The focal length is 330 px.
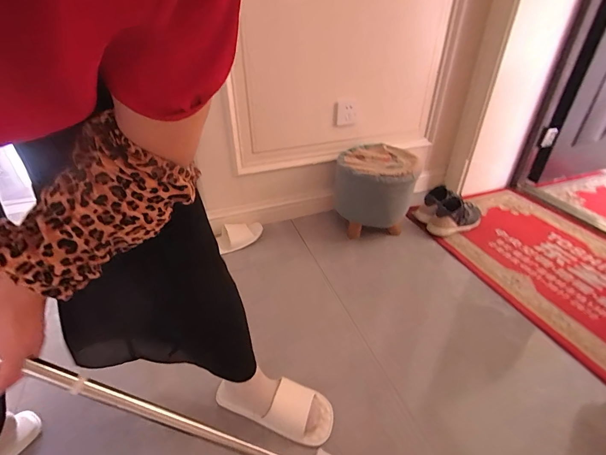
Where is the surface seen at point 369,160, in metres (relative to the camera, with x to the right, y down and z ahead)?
(0.241, -0.243, 1.174)

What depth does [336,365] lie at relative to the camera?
0.836 m

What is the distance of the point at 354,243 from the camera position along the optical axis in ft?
4.049

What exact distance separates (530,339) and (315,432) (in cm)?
65.0

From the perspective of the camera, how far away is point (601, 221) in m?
1.274

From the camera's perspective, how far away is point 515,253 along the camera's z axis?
1.138m

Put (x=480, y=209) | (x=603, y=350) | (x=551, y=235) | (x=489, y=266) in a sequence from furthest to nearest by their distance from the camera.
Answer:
1. (x=480, y=209)
2. (x=551, y=235)
3. (x=489, y=266)
4. (x=603, y=350)

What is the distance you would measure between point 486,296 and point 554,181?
93.7 centimetres

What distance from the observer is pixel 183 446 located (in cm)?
67.0

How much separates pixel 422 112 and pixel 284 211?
779 mm

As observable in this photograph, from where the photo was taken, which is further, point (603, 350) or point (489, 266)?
point (489, 266)

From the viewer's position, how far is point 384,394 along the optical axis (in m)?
0.752

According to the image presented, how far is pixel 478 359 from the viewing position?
925 millimetres

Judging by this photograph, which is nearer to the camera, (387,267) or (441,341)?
(441,341)

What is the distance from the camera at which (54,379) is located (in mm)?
369

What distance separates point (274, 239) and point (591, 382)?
3.151 ft

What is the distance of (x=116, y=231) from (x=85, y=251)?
35 millimetres

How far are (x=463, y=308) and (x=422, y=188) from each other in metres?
0.574

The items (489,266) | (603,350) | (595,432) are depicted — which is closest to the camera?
(595,432)

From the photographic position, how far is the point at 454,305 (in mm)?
1048

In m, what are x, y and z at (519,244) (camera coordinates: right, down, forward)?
(0.784, 0.061, 1.182)

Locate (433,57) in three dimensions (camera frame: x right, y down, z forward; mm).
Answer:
(540, -702, 1343)

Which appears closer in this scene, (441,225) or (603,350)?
(603,350)
